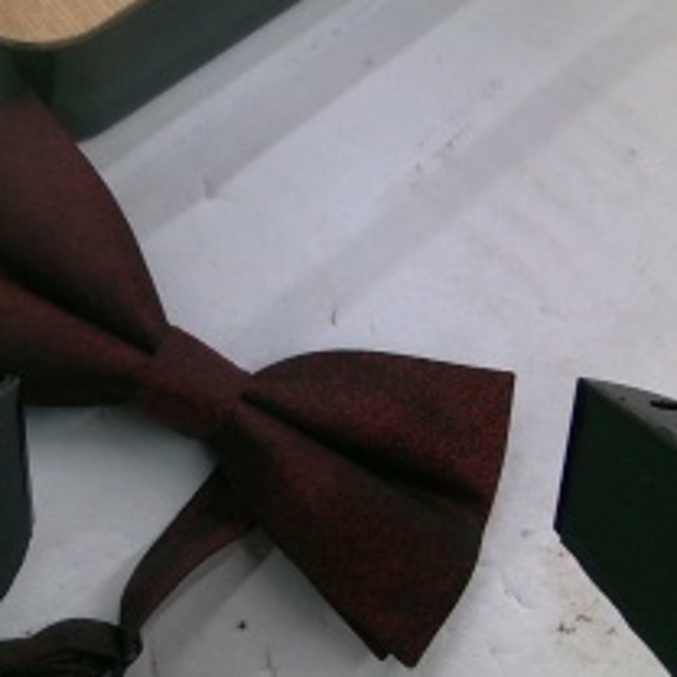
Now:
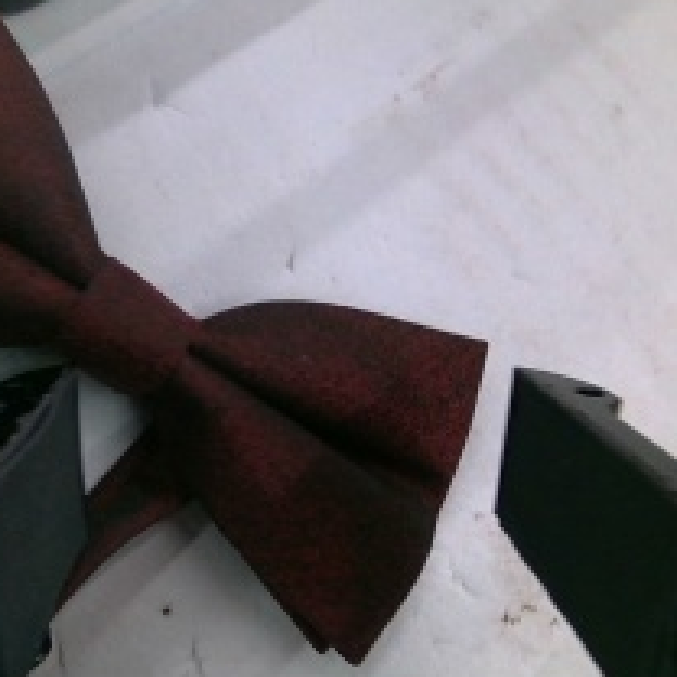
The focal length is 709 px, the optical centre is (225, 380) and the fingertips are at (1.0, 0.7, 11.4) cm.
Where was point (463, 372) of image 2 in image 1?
[493, 402]
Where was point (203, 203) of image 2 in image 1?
[253, 274]
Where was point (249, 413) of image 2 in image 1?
[296, 447]
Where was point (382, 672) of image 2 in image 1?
out of view
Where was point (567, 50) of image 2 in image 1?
[577, 106]
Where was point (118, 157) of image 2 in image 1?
[179, 244]
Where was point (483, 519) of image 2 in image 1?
[531, 535]
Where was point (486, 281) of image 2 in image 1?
[515, 319]
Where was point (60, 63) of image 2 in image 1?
[127, 173]
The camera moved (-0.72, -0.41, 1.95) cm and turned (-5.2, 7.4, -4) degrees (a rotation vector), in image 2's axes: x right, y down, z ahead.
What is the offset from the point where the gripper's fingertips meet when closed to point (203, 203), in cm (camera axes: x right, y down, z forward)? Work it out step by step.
Match in image 1: (253, 274)
Lens distortion: small
Without the rotation = (253, 274) rotated by (5.2, -7.4, 4) degrees = (171, 206)
Parallax in x = 171 - 203 = -32 px
Pixels from centre = 171 - 225 = -54 px
Depth = (focal length × move right - pixels from centre × move ahead) / parallax = (709 × (-0.72) - (-54) × 1.95) / (-32) = (-510.48 - (-105.3)) / (-32) = -405.18 / (-32) = 12.7 cm
Right of the camera = (x - centre x) × depth / focal length = (203 - 225) × 12.7 / 709 = -0.4 cm
Down from the camera = (y - centre y) × depth / focal length = (203 - 380) × 12.7 / 709 = -3.2 cm
From the fingertips = (right, down, depth) - fingertips = (-0.4, -3.2, 12.7) - (1.0, 0.7, 11.4) = (-1.4, -3.9, 1.3) cm
Would the fingertips close on that exact spot? no
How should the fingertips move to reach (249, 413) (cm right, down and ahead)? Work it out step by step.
Match in image 1: (296, 447)
Lens distortion: small
Without the rotation = (296, 447) rotated by (5.2, -7.4, 4) degrees = (202, 384)
Parallax in x = 202 - 249 = -47 px
Pixels from centre = 202 - 225 = -23 px
Depth = (focal length × move right - pixels from centre × move ahead) / parallax = (709 × (-0.72) - (-23) × 1.95) / (-47) = (-510.48 - (-44.85)) / (-47) = -465.63 / (-47) = 9.9 cm
Right of the camera = (x - centre x) × depth / focal length = (249 - 225) × 9.9 / 709 = 0.3 cm
Down from the camera = (y - centre y) × depth / focal length = (413 - 380) × 9.9 / 709 = 0.5 cm
From the fingertips = (right, down, depth) - fingertips = (0.3, 0.5, 9.9) - (1.0, 0.7, 11.4) = (-0.7, -0.2, -1.5) cm
Would the fingertips close on that exact spot? yes
